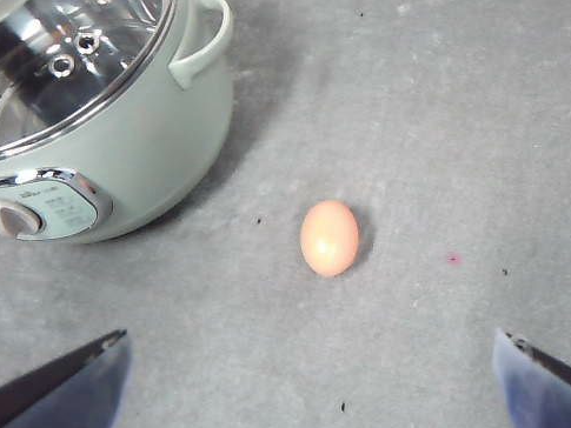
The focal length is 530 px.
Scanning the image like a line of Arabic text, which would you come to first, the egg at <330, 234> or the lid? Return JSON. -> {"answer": "the egg"}
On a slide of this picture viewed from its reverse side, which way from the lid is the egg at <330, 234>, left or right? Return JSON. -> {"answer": "left"}
